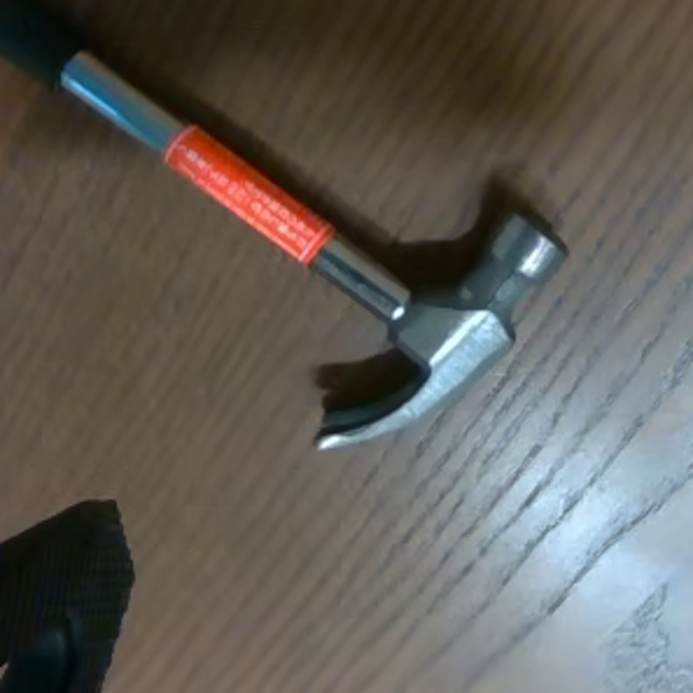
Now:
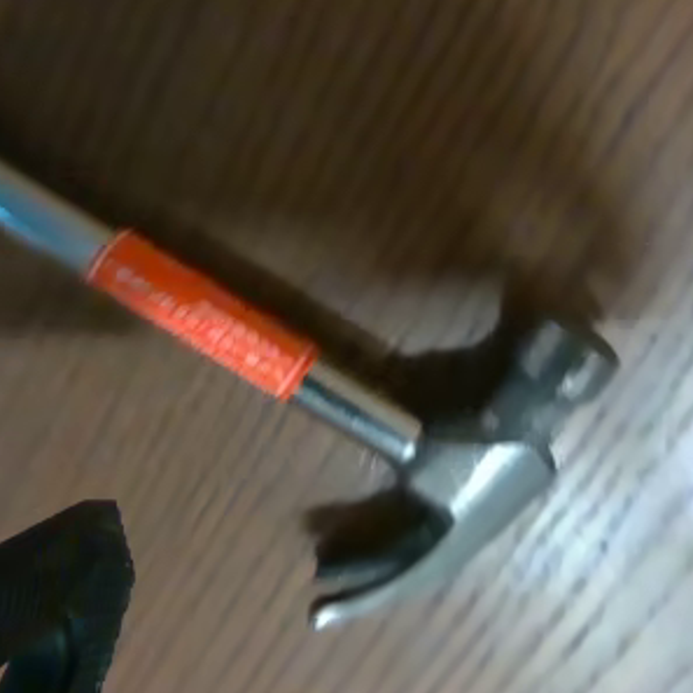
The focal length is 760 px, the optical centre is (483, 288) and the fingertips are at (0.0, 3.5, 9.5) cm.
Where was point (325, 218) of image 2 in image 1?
[347, 126]
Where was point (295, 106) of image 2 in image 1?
[330, 36]
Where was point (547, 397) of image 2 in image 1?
[509, 273]
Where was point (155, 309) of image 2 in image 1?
[213, 184]
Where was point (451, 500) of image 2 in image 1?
[430, 354]
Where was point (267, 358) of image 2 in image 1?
[294, 228]
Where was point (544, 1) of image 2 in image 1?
out of view
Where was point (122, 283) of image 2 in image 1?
[190, 163]
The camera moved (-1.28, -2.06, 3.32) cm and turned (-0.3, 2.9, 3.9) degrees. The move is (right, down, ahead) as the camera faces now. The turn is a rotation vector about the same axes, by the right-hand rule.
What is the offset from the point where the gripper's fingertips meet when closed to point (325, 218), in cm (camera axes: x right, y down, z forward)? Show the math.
In image 1: (347, 126)
Lens distortion: small
Without the rotation = (347, 126) rotated by (0.3, -2.9, -3.9) degrees = (296, 131)
Parallax in y = 131 - 218 = -87 px
Pixels from centre = 131 - 288 = -157 px
Depth = (focal length · move down - pixels from centre · move ahead) / parallax = (760 · (-2.06) - (-157) · 3.32) / (-87) = (-1565.6 - (-521.24)) / (-87) = -1044.36 / (-87) = 12.0 cm
Right of the camera = (x - centre x) · depth / focal length = (325 - 483) · 12.0 / 760 = -2.5 cm
Down from the camera = (y - centre y) · depth / focal length = (218 - 288) · 12.0 / 760 = -1.1 cm
From the fingertips = (right, down, depth) - fingertips = (-2.5, -1.1, 12.0) - (0.0, 3.5, 9.5) = (-2.5, -4.6, 2.5) cm
Between the fingers? no
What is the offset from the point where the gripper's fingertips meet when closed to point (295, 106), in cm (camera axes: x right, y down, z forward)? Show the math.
In image 1: (330, 36)
Lens distortion: small
Without the rotation = (330, 36) rotated by (0.3, -2.9, -3.9) degrees = (272, 41)
Parallax in y = 41 - 106 = -65 px
Pixels from centre = 41 - 288 = -247 px
Depth = (focal length · move down - pixels from centre · move ahead) / parallax = (760 · (-2.06) - (-247) · 3.32) / (-65) = (-1565.6 - (-820.04)) / (-65) = -745.56 / (-65) = 11.5 cm
Right of the camera = (x - centre x) · depth / focal length = (295 - 483) · 11.5 / 760 = -2.8 cm
Down from the camera = (y - centre y) · depth / focal length = (106 - 288) · 11.5 / 760 = -2.8 cm
From the fingertips = (right, down, depth) - fingertips = (-2.8, -2.8, 11.5) - (0.0, 3.5, 9.5) = (-2.8, -6.3, 2.0) cm
Between the fingers? no
